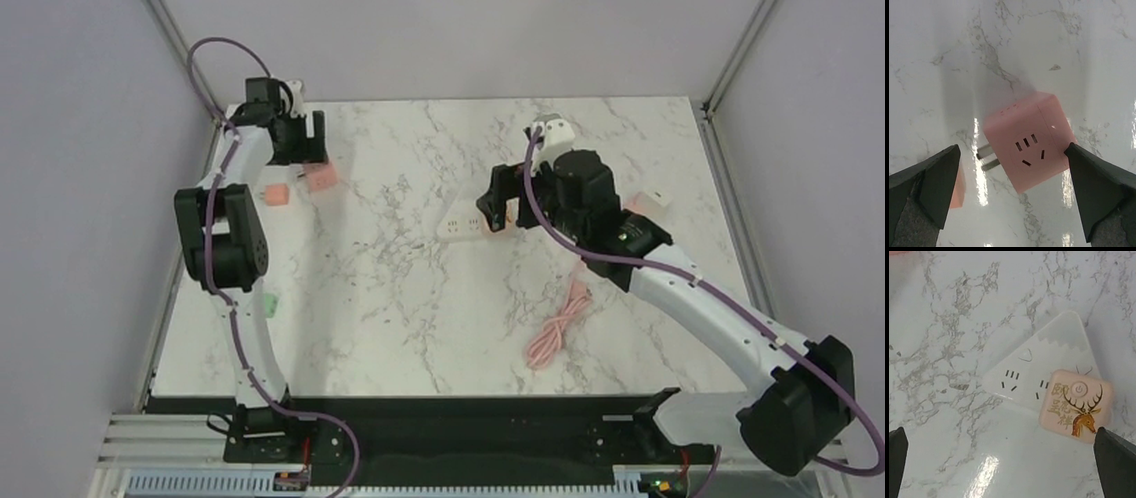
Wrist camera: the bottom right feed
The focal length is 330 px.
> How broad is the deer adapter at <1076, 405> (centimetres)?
Around 5.7 cm, I'd say.
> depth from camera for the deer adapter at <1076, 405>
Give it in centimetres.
28.9 cm.
